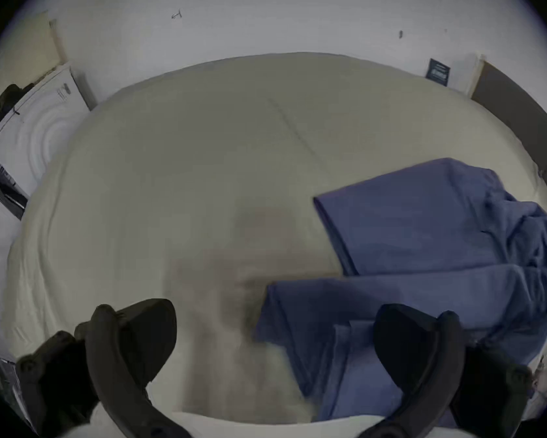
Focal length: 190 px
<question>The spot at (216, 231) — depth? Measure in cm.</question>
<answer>about 13.0 centimetres</answer>
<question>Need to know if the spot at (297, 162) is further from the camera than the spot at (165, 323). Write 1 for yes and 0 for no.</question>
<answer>1</answer>
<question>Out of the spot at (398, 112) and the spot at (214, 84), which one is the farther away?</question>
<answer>the spot at (214, 84)</answer>
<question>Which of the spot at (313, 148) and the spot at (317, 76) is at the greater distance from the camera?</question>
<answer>the spot at (317, 76)</answer>
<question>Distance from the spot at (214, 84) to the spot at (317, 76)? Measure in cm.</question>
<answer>about 22.2 centimetres</answer>
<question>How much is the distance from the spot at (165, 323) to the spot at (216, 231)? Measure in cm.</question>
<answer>about 7.5 centimetres</answer>
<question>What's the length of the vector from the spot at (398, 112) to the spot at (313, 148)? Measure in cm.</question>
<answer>about 20.4 centimetres</answer>
